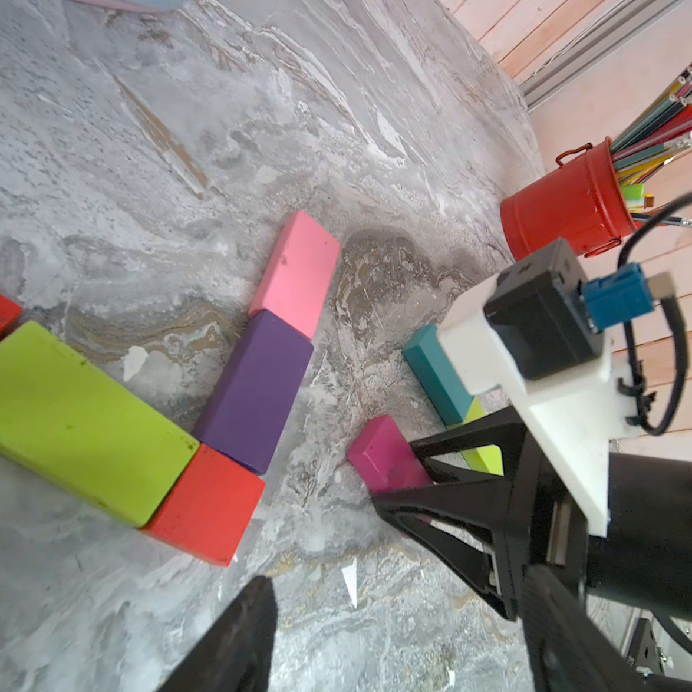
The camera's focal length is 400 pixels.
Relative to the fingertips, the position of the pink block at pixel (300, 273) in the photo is higher.
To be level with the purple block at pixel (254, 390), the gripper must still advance 0.08 m.
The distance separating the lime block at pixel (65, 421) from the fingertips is 0.10 m.
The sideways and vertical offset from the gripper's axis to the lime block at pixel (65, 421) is 0.10 m to the left and 0.02 m up.
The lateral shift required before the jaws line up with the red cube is 0.07 m to the left.
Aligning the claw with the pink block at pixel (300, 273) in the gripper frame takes 0.05 m to the left and 0.04 m up.
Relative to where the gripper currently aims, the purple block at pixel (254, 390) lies 0.06 m to the left and 0.01 m up.
